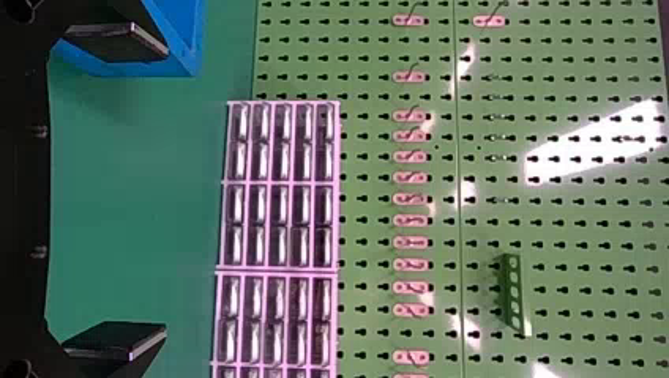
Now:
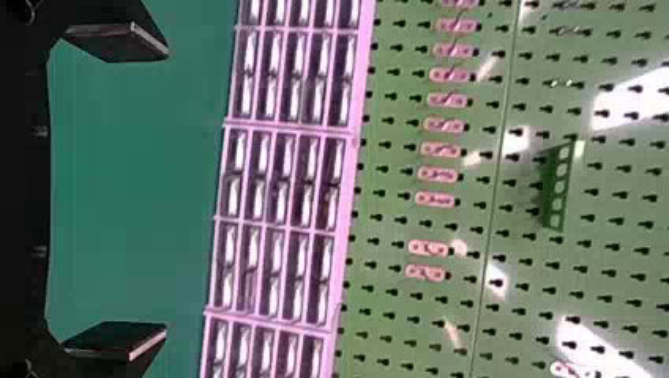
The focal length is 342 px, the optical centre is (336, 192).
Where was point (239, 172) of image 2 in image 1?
[233, 317]
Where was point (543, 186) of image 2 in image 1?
[501, 289]
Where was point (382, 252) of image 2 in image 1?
[370, 365]
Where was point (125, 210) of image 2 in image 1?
out of view
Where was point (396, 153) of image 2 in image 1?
[372, 270]
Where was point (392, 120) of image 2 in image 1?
[365, 240]
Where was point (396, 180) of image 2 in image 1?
[375, 295]
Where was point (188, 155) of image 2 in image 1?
[190, 316]
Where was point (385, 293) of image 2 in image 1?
out of view
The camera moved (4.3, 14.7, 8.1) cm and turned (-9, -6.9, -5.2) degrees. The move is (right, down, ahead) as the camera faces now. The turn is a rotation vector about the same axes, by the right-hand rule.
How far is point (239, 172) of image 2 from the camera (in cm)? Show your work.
Same point in image 1: (233, 317)
Lens distortion: small
Without the rotation = (233, 317) rotated by (9, 6.9, 5.2) degrees = (272, 249)
Disparity in y = 249 - 172 = 77 px
Pixels from centre = 249 - 192 = 57 px
Depth = (focal length · move down - pixels from centre · move ahead) / disparity = (342 · 14.7 - 57 · 8.1) / 77 = (5027.4 - 461.7) / 77 = 4565.7 / 77 = 59.3 cm
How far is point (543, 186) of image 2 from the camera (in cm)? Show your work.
Same point in image 1: (501, 289)
Lens distortion: small
Without the rotation = (501, 289) rotated by (9, 6.9, 5.2) degrees = (540, 254)
Disparity in y = 254 - 186 = 68 px
Pixels from centre = 254 - 192 = 62 px
Depth = (focal length · move down - pixels from centre · move ahead) / disparity = (342 · 14.7 - 62 · 8.1) / 68 = (5027.4 - 502.2) / 68 = 4525.2 / 68 = 66.5 cm
